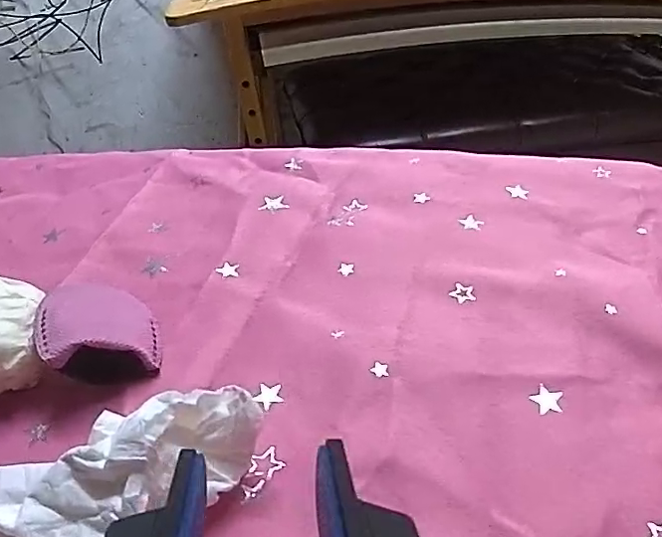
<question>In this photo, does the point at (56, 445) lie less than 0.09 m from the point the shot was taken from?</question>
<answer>nope</answer>
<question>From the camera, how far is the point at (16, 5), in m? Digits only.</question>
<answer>1.288</answer>
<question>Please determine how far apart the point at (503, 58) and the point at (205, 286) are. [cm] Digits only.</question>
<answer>113.4</answer>
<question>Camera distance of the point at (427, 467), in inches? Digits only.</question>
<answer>6.6</answer>
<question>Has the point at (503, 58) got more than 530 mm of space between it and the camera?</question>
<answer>yep</answer>
